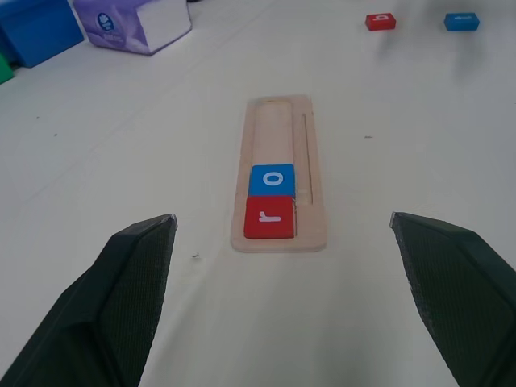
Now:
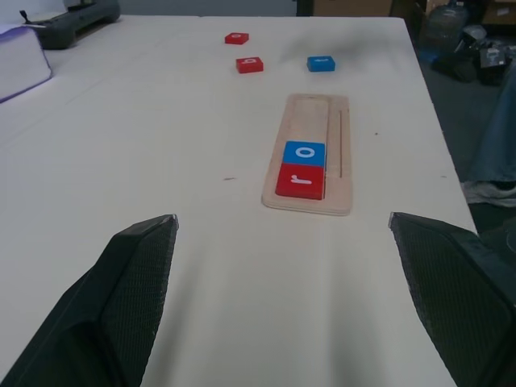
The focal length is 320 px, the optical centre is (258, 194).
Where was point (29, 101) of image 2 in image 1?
[175, 51]
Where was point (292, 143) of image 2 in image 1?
moved
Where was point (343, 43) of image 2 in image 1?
out of view
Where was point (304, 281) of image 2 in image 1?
hidden
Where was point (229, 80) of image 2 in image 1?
[358, 37]
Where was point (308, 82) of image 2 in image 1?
[444, 43]
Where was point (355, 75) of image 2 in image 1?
[502, 36]
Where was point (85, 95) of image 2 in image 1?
[223, 48]
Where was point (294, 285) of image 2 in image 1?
hidden
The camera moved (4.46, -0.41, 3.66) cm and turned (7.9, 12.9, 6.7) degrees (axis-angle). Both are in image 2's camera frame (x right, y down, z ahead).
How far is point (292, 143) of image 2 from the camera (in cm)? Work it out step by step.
Match in image 1: it moved, so can't triangulate
Depth ≈ 24.1 cm
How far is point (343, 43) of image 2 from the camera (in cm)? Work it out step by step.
Match in image 1: out of view, so can't triangulate
Depth ≈ 45.8 cm
